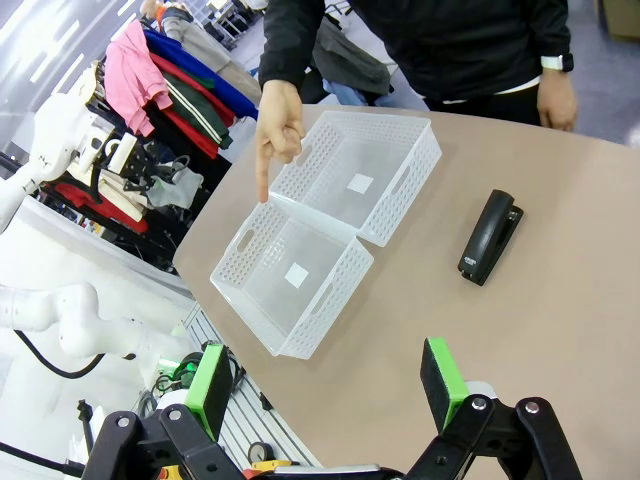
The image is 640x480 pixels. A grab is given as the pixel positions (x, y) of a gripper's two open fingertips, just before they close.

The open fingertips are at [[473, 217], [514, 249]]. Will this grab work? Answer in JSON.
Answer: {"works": true}

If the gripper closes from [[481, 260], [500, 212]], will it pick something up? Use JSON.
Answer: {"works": false, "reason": "too_narrow"}

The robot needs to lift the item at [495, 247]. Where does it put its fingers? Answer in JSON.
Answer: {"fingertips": [[470, 225], [514, 246]]}

